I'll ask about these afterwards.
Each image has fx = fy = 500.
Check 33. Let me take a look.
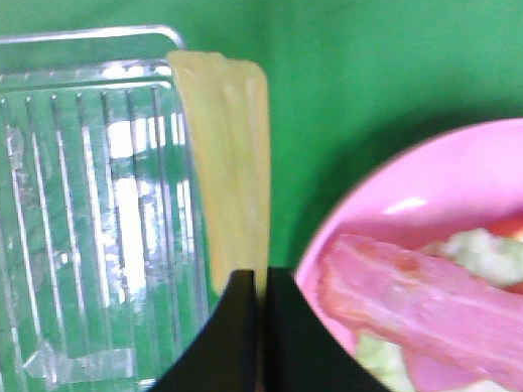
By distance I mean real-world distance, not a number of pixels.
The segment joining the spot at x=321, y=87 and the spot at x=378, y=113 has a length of 3.1 cm.
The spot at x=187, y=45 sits 22.1 cm from the camera.
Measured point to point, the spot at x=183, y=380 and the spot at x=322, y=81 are 18.2 cm apart.
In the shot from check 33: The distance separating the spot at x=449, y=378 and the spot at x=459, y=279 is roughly 5.0 cm.
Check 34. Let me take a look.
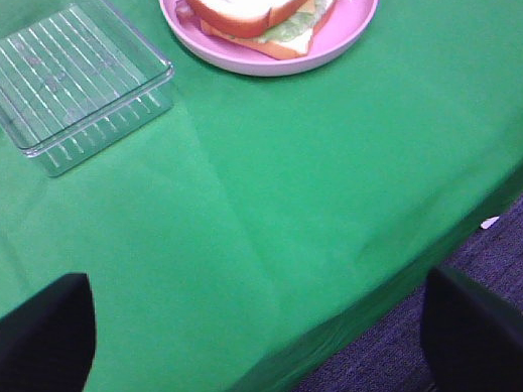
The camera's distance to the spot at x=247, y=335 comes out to 34.8 cm.
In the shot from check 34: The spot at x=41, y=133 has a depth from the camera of 42.4 cm.
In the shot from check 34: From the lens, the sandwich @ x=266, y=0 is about 42.9 cm away.
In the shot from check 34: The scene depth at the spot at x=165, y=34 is 48.2 cm.
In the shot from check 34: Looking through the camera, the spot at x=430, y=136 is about 42.9 cm away.
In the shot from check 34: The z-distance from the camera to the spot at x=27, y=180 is 40.3 cm.
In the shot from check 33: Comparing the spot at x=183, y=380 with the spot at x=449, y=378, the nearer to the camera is the spot at x=183, y=380.
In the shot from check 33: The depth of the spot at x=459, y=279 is 23.2 cm.
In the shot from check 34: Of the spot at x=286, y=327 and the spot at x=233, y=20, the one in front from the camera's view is the spot at x=286, y=327.
